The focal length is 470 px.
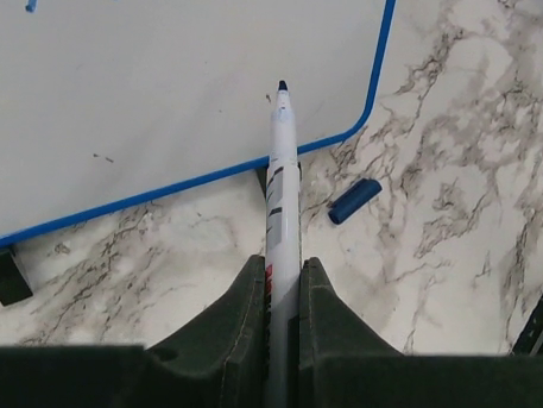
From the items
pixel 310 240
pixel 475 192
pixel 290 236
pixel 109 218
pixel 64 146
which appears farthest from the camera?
pixel 475 192

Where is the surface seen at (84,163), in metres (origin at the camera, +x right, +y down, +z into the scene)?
(-0.081, -0.018, 0.210)

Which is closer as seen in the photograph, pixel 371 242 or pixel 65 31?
pixel 65 31

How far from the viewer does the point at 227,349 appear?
79 millimetres

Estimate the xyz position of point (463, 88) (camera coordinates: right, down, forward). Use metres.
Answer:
(0.159, -0.096, 0.374)

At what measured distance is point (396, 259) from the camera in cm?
32.1

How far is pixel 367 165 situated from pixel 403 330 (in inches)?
4.59

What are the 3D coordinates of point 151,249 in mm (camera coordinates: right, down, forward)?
(-66, 25, 261)

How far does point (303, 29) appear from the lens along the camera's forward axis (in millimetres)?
218

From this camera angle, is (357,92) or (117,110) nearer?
(117,110)

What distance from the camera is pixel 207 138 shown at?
9.20 inches

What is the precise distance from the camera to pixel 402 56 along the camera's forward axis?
0.353 m

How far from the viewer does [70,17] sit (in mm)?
169

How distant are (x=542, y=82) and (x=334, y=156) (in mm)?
246

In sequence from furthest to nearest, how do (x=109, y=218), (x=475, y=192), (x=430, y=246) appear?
(x=475, y=192)
(x=430, y=246)
(x=109, y=218)

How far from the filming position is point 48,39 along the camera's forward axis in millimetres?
170

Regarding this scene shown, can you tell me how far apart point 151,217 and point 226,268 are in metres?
0.052

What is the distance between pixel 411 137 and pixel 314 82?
0.132 meters

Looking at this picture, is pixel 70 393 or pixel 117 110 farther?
pixel 117 110

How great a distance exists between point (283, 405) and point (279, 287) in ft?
0.102

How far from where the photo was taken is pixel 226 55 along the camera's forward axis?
0.682 ft

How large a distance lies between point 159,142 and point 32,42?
0.068 metres

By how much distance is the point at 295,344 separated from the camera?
10.9 cm
